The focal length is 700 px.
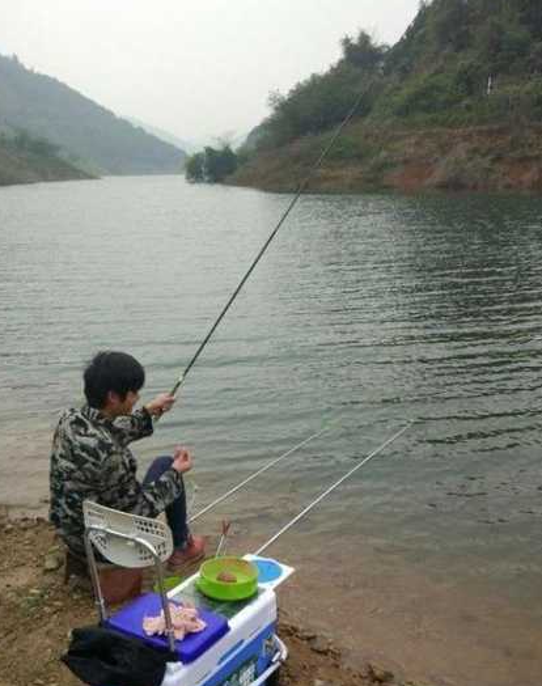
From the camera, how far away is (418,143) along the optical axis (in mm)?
61675

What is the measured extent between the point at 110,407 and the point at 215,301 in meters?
13.7

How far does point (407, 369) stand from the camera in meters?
11.5

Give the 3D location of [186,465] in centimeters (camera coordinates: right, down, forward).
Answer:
(-53, 77, 444)

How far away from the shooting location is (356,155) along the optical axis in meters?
67.4

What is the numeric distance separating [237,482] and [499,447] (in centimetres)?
319

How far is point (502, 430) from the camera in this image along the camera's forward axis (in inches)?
350

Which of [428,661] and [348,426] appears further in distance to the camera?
[348,426]

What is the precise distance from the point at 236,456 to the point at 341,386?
2.92 metres

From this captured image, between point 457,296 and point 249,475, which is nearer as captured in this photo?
point 249,475

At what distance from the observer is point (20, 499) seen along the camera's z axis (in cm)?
729

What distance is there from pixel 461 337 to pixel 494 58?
64.4 metres

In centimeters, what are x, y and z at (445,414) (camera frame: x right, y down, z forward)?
(236, 96, 948)

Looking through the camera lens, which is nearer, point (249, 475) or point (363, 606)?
point (363, 606)

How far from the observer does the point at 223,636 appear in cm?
347

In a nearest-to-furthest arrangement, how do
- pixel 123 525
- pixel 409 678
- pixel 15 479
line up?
pixel 123 525 → pixel 409 678 → pixel 15 479

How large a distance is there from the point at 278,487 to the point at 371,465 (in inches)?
45.8

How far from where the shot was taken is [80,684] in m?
4.05

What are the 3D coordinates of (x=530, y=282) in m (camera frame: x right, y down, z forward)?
(6.73, -1.58, 18.18)

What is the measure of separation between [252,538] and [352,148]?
66.0 meters

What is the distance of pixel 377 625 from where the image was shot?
5.18m

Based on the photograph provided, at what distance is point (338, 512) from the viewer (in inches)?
273

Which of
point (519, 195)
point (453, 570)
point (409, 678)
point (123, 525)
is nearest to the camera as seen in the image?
point (123, 525)
